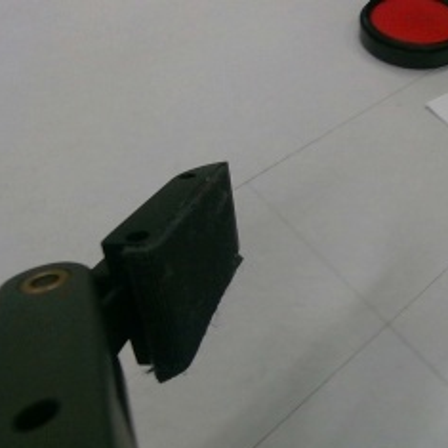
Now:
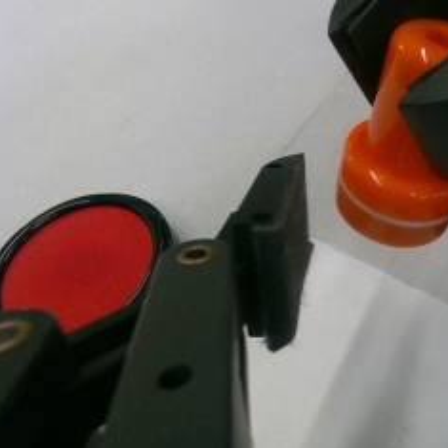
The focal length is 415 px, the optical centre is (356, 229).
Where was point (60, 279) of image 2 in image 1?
[405, 21]
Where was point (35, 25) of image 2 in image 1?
out of view
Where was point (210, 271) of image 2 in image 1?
on the gripper
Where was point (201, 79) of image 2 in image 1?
out of view
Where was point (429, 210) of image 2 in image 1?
moved
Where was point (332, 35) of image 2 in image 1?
moved
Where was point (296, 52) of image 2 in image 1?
out of view
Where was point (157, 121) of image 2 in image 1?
out of view
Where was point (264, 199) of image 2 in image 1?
on the gripper
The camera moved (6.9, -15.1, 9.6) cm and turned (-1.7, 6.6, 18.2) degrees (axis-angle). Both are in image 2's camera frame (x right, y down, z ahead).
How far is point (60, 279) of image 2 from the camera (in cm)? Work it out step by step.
Same point in image 1: (405, 21)
Lens distortion: small
With the camera's turn undone = (405, 21) rotated by (1.7, -6.6, -18.2) degrees = (288, 8)
Parallax in y = 8 - 279 = -271 px
Pixels from centre = 8 - 229 = -221 px
Depth = (focal length · move down - pixels from centre · move ahead) / parallax = (415 · (-15.1) - (-221) · 9.6) / (-271) = (-6266.5 - (-2121.6)) / (-271) = -4144.9 / (-271) = 15.3 cm
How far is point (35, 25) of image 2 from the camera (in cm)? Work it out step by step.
Same point in image 1: out of view, so can't triangulate
Estimated depth ≈ 26.4 cm
